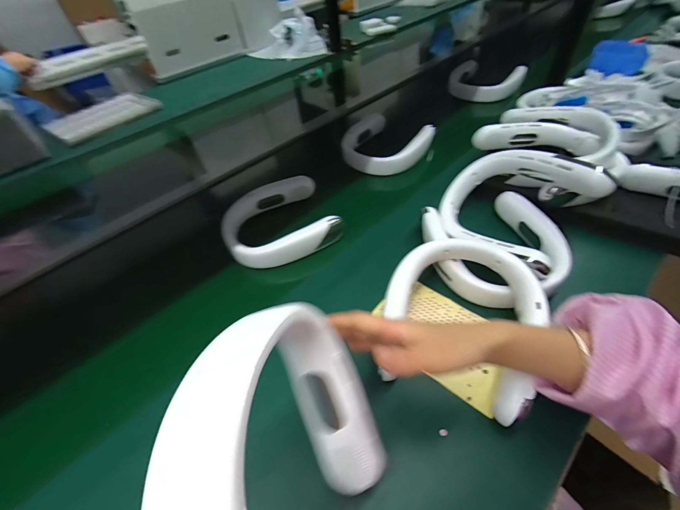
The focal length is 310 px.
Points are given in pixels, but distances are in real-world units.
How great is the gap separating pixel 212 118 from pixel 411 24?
1084 millimetres

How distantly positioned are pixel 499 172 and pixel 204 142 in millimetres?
1479

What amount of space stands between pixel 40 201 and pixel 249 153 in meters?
0.947

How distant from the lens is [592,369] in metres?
0.265

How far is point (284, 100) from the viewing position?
168.2 cm

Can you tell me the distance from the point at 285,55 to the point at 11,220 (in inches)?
46.37

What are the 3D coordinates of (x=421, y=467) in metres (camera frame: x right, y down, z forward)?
(0.084, 0.220, 0.321)

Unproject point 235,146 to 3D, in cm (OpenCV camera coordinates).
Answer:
(-56.3, -58.3, 166.5)

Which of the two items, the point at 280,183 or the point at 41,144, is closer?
the point at 280,183

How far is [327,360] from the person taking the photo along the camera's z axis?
0.258 metres

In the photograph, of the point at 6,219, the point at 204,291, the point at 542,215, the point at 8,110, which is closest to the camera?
the point at 542,215

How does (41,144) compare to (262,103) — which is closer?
(41,144)

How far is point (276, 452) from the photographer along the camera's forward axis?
1.076 feet

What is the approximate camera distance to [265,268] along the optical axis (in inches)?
21.54

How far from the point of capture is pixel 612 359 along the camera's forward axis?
0.269 meters

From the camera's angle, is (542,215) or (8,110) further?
(8,110)

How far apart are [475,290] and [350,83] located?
6.992 feet

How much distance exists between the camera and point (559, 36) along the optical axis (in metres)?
0.828

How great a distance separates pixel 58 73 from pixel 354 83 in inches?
62.64

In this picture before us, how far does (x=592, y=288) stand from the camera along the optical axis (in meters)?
0.645

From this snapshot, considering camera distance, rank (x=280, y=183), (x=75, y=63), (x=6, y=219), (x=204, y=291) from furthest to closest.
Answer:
(x=75, y=63) > (x=6, y=219) > (x=280, y=183) > (x=204, y=291)

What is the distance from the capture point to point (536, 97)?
80.6cm

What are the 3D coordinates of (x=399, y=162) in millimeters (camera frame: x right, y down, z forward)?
(134, -208, 697)
